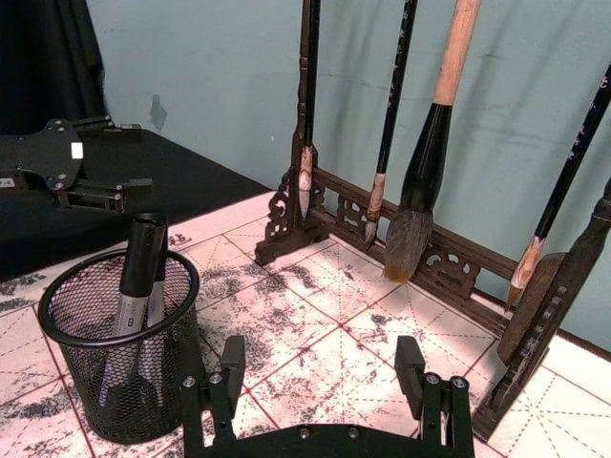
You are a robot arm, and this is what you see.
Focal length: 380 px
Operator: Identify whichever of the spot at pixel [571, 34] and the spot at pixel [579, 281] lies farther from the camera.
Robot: the spot at pixel [571, 34]
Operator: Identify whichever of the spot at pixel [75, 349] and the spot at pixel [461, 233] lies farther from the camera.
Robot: the spot at pixel [461, 233]
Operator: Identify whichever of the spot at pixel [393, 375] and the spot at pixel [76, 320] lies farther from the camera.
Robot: the spot at pixel [393, 375]
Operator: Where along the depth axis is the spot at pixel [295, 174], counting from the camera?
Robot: 38.1 cm
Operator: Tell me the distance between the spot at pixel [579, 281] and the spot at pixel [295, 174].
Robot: 25.0 cm
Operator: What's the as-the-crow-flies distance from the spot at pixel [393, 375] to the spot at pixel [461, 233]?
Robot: 18.4 cm
